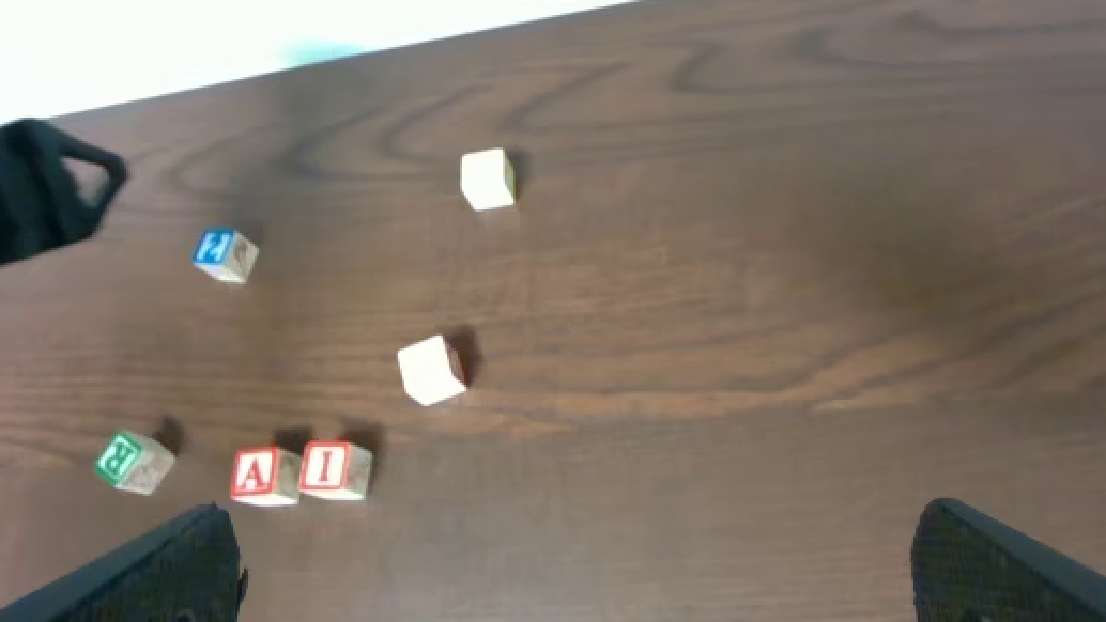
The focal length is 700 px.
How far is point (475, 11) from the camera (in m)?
0.582
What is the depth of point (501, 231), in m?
0.500
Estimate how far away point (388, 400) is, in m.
0.465
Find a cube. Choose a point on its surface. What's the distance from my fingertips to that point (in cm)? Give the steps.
Where the fingertips would meet: pixel (563, 557), depth ≈ 9.5 cm
Cube: pixel (135, 462), depth ≈ 45.5 cm
Ahead = object depth - fingertip depth = 45.5 - 9.5 = 36.0 cm
Right of the fingertips ≈ -28.3 cm
Down from the fingertips ≈ 7.1 cm
Total distance = √(ahead² + right² + down²) = √(36.0² + (-28.3)² + 7.1²) = 46.3 cm
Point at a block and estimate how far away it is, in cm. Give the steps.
Position in the image: (336, 473)
Edges: (303, 468), (369, 473)
Span in pixels = √((369 - 303)² + (473 - 468)²) = 66 px
Physical span ≈ 4.0 cm
Distance from the camera = focal length × physical span / span in pixels = 700 × 4.0 / 66 = 42.4 cm
